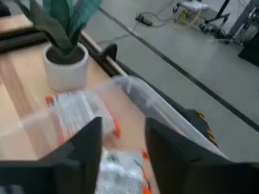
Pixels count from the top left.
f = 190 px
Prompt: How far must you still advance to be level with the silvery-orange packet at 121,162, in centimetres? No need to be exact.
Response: 9 cm.

